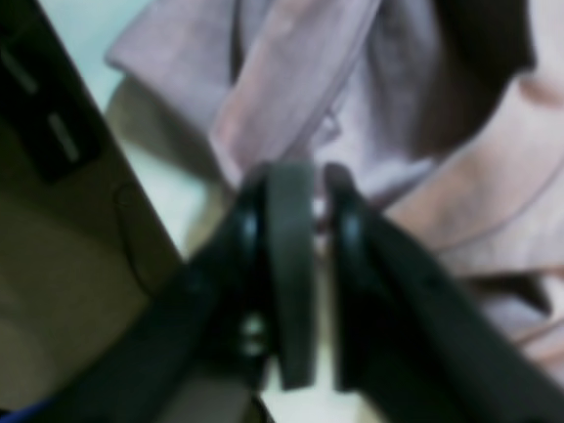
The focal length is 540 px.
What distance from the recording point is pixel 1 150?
1044mm

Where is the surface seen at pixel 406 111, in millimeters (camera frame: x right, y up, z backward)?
(40, 32, -172)

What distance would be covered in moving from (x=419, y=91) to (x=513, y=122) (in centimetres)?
5.6

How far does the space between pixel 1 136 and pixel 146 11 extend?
998 millimetres

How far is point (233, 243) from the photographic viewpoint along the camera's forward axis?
3.69 inches

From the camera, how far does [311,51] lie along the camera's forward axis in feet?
0.525

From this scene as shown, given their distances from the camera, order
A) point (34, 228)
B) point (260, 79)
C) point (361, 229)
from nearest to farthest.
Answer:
point (361, 229) → point (260, 79) → point (34, 228)

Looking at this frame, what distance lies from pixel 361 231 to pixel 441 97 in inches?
3.59

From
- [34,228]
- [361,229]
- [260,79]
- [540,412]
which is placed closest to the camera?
[540,412]

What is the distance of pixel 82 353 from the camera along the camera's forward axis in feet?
3.324

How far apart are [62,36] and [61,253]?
0.897 m

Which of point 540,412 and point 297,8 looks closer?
point 540,412

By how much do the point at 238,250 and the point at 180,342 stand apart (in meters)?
0.024

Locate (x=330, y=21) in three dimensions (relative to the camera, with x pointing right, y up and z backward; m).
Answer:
(0.015, 0.056, -0.162)

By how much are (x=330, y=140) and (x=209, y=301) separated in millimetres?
105

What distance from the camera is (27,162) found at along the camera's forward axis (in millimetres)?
1038

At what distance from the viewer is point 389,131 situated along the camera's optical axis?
0.573 ft

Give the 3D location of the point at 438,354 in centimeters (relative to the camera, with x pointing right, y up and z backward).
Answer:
(2.0, -1.8, -6.6)

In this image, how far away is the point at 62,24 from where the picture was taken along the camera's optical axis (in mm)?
204

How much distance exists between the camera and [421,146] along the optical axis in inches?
6.74

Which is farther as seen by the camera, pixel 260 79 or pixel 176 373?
pixel 260 79

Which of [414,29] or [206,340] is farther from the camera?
[414,29]

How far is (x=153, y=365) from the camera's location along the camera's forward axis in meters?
0.067
